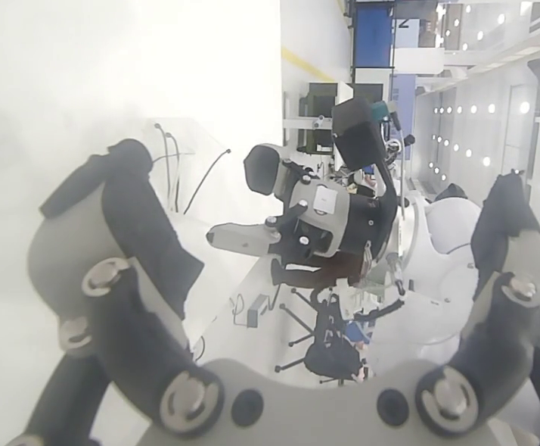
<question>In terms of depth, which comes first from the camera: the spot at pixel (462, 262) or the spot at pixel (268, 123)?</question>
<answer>the spot at pixel (462, 262)</answer>
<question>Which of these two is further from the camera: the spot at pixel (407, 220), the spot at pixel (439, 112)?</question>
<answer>the spot at pixel (439, 112)</answer>
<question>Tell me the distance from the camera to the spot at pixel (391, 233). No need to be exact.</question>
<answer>28 cm</answer>
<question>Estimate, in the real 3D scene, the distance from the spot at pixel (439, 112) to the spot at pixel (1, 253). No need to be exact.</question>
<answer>688 cm</answer>
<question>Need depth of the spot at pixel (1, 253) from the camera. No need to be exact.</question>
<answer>24 cm</answer>
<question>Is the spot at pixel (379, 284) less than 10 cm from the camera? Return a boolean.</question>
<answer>false</answer>
